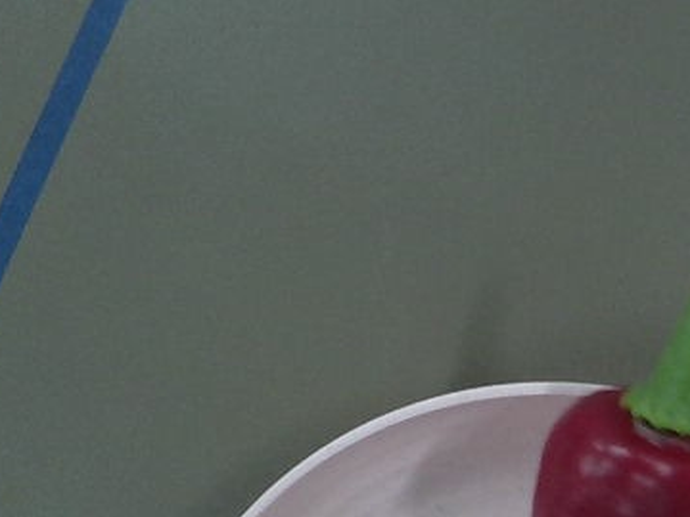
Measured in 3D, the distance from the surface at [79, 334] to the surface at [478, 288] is 11.5 cm.
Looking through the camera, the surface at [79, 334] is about 26.0 cm away.
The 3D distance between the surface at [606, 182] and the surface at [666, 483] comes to 8.5 cm.
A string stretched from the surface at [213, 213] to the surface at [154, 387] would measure 5.2 cm.
